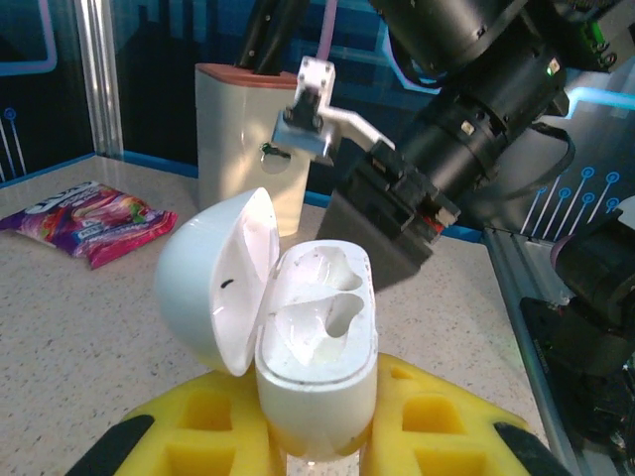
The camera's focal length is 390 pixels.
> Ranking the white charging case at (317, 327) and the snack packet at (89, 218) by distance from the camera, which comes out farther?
The snack packet.
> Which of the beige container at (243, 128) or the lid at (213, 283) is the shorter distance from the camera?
The lid.
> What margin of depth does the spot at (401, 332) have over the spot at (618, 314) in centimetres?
8.6 cm.
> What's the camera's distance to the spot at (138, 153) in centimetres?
77.6 cm.
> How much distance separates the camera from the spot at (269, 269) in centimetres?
8.4 cm.
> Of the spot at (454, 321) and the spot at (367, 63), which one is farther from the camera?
The spot at (367, 63).
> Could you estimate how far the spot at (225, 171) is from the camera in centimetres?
45.9 cm.
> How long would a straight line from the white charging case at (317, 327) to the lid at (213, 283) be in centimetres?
2.1 cm.
